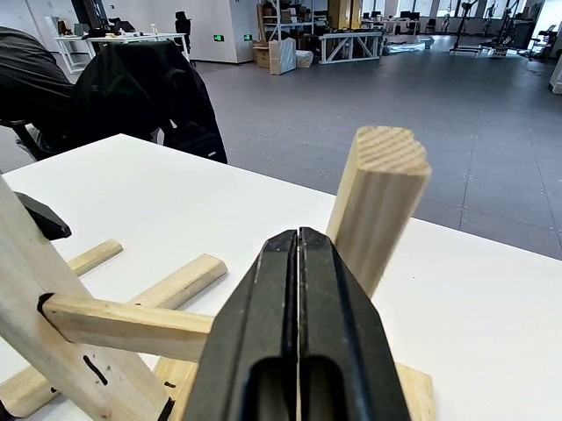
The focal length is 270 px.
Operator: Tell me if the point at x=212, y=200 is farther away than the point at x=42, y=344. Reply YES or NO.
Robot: YES.
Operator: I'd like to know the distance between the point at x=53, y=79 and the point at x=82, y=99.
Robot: ~31.6 centimetres.
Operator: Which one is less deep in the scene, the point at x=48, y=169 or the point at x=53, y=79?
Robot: The point at x=48, y=169.
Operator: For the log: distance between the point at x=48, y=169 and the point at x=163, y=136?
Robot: ~56.0 centimetres.
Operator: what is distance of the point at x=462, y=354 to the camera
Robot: ~26.1 centimetres.
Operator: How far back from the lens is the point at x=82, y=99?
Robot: ~89.3 centimetres.
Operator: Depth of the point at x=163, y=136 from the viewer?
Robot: ~111.7 centimetres.
